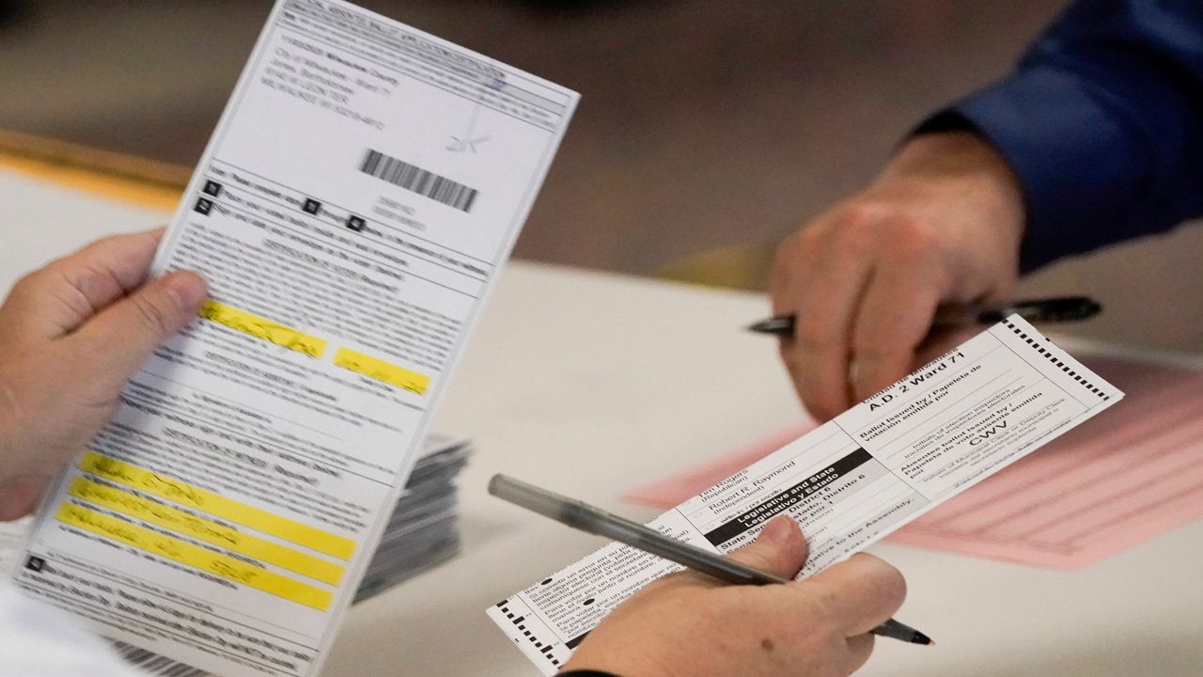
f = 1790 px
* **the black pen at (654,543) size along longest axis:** 6 in
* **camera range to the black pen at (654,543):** 21 in
